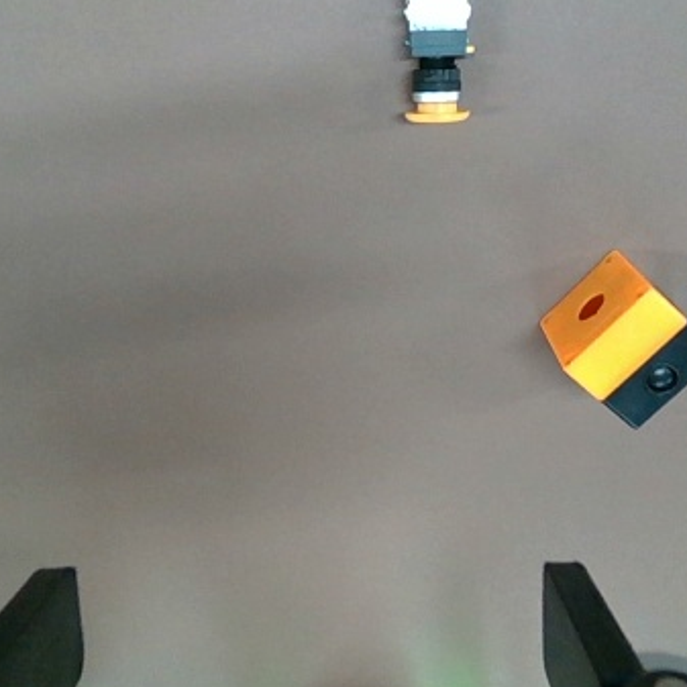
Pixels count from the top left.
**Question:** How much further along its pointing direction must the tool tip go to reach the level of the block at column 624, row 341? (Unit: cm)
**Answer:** 30 centimeters

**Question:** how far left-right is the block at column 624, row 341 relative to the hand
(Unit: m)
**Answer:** 0.17 meters right

